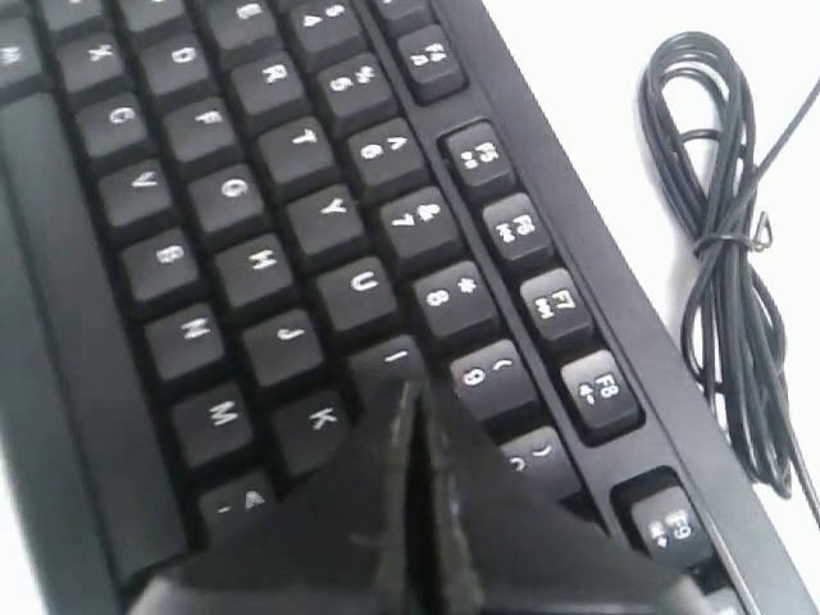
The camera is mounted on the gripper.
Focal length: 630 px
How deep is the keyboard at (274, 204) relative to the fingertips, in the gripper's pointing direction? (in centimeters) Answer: 4.0 cm
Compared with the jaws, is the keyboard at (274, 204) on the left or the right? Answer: left
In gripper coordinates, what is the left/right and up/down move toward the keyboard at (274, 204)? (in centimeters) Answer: left 3.1 cm, up 4.0 cm
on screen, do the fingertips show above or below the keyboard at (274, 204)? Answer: below
